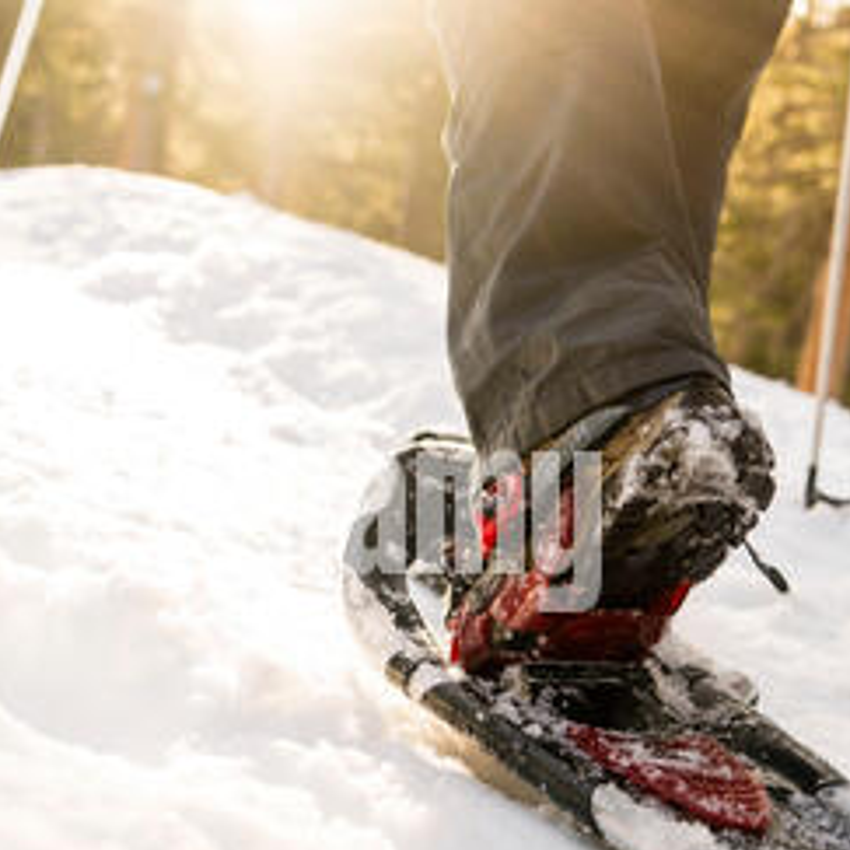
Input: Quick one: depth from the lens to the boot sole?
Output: 1.028 m
